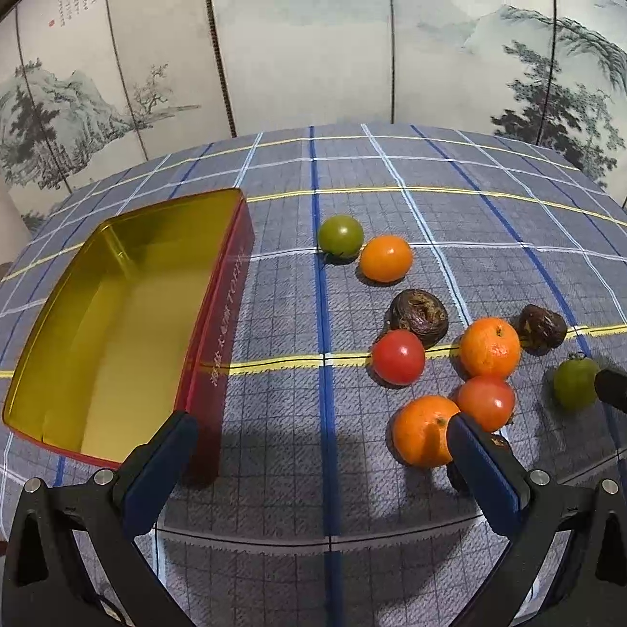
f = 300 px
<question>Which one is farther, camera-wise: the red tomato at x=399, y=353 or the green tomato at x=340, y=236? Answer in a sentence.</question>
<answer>Of the red tomato at x=399, y=353 and the green tomato at x=340, y=236, the one sitting further away is the green tomato.</answer>
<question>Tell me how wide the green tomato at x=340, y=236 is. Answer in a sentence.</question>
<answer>Measured across, the green tomato at x=340, y=236 comes to 1.4 inches.</answer>
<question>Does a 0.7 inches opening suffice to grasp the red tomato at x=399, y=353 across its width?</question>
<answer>no</answer>
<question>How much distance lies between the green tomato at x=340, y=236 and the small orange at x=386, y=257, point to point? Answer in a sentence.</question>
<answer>The distance from the green tomato at x=340, y=236 to the small orange at x=386, y=257 is 1.6 inches.</answer>
